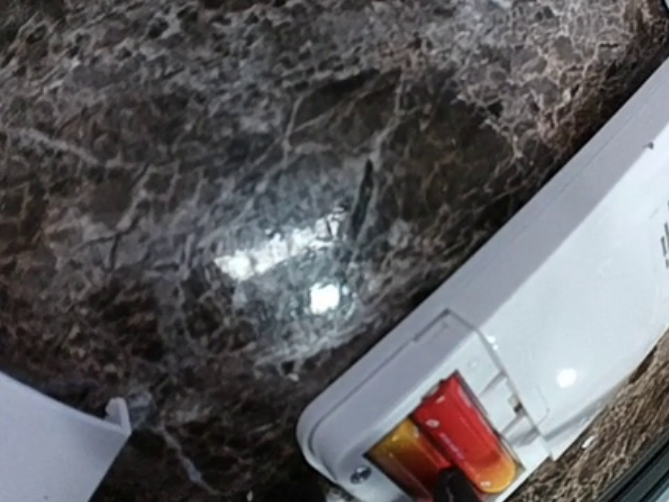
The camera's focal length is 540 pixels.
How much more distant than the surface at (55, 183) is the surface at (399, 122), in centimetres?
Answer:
2.1 centimeters
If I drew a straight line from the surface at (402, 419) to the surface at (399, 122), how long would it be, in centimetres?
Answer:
4.8 centimeters
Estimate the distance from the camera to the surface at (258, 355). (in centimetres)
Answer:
8.5 centimeters
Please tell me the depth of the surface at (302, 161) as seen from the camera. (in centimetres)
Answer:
7.8 centimeters
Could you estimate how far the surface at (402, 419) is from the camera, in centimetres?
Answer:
8.5 centimeters
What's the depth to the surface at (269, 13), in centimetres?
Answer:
6.9 centimeters
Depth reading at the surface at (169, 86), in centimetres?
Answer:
6.6 centimeters
